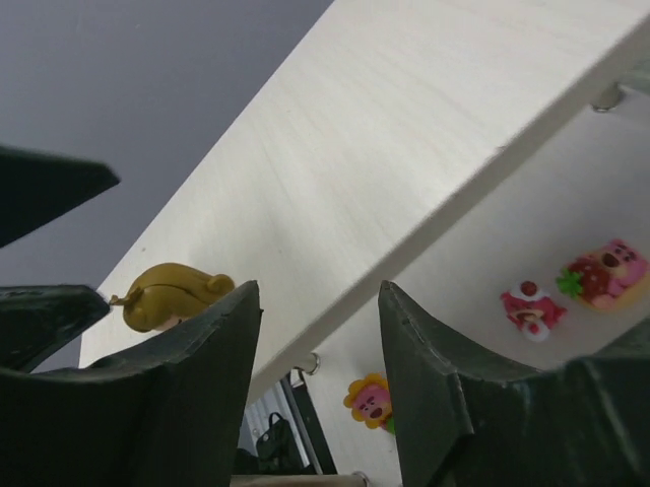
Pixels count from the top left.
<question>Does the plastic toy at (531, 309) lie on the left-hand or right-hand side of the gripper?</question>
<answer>right</answer>
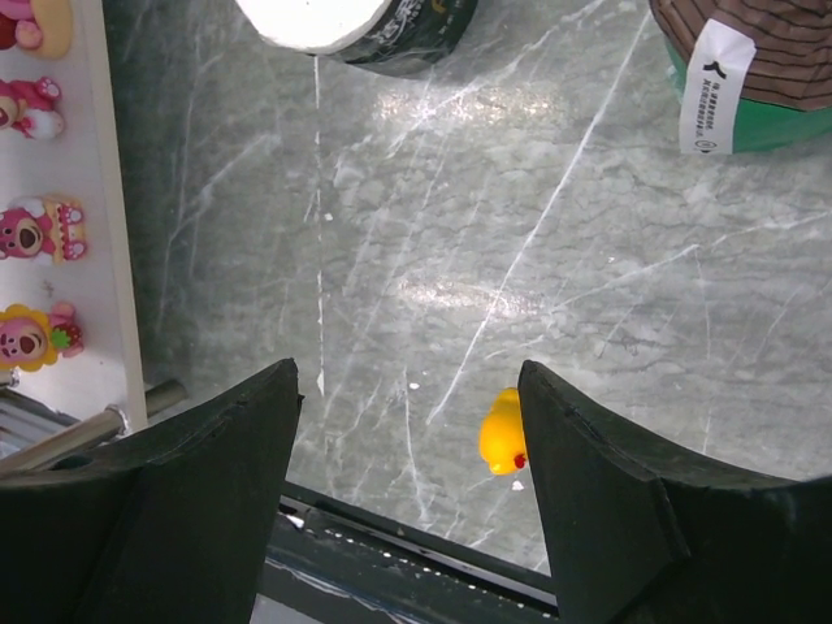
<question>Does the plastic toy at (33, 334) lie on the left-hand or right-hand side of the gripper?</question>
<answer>left</answer>
